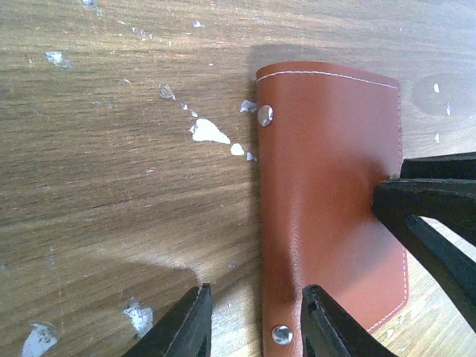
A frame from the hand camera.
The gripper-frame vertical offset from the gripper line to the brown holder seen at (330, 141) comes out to 0.042 metres up.
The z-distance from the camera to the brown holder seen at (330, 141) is 0.108 metres.
